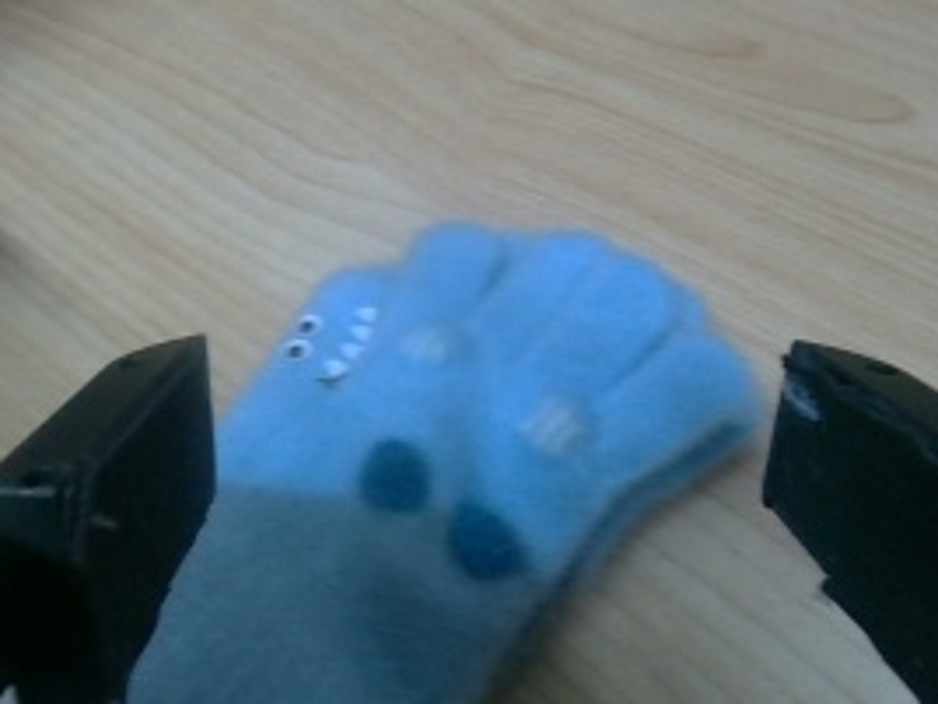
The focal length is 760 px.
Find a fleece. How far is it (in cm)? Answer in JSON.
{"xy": [446, 513], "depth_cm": 12.9}
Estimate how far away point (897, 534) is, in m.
0.075
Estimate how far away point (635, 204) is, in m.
0.187
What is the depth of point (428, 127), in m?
0.207
